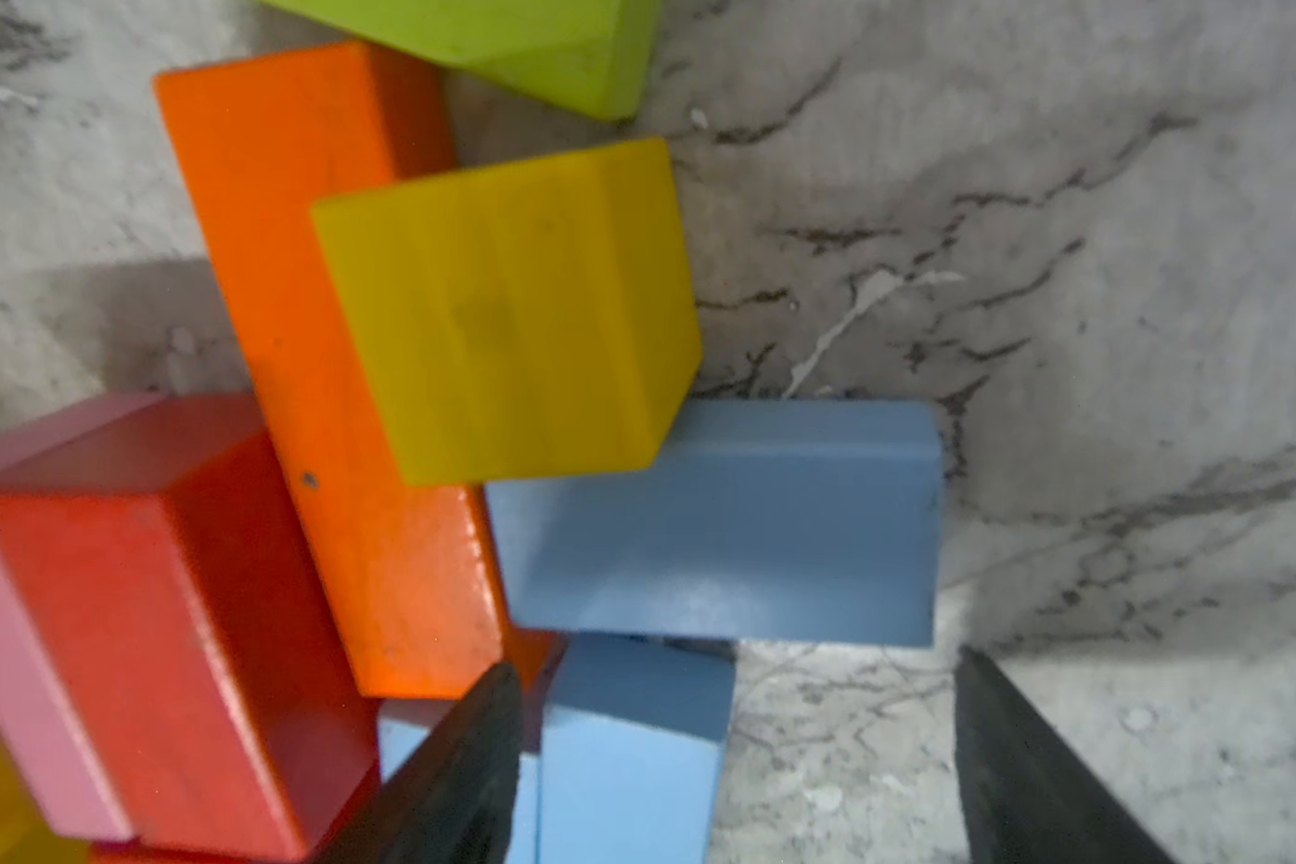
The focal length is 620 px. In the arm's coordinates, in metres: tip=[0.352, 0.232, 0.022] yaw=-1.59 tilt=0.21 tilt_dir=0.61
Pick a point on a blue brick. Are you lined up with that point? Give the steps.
Blue brick: at (635, 767)
Where the gripper would land: (753, 645)
Offset right in the picture ≈ -0.017 m
Offset up in the picture ≈ -0.011 m
Picture right, in the arm's axes = (cos(yaw), sin(yaw)) = (cos(-1.59), sin(-1.59)) = (-0.019, -1.000)
Picture up, in the arm's axes = (-sin(yaw), cos(yaw)) = (1.000, -0.019)
Move = offset right · picture right + offset up · picture up = -0.017 · (-0.019, -1.000) + (-0.011) · (1.000, -0.019) = (-0.011, 0.017) m
Target = tip + move = (0.352, 0.232) + (-0.011, 0.017) = (0.341, 0.249) m
Distance to move = √((-0.011)² + 0.017²) = 0.02025 m
Lined up (within 0.02 m)? 0.02025 ≥ 0.02, so no
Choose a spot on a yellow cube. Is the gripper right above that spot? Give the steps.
Yellow cube: at (510, 315)
Where the gripper would land: (753, 645)
Offset right in the picture ≈ -0.020 m
Offset up in the picture ≈ 0.062 m
Picture right, in the arm's axes = (cos(yaw), sin(yaw)) = (cos(-1.59), sin(-1.59)) = (-0.019, -1.000)
Picture up, in the arm's axes = (-sin(yaw), cos(yaw)) = (1.000, -0.019)
Move = offset right · picture right + offset up · picture up = -0.020 · (-0.019, -1.000) + 0.062 · (1.000, -0.019) = (0.062, 0.019) m
Target = tip + move = (0.352, 0.232) + (0.062, 0.019) = (0.414, 0.251) m
Distance to move = √(0.062² + 0.019²) = 0.065 m
Lined up (within 0.02 m)? 0.065 ≥ 0.02, so no
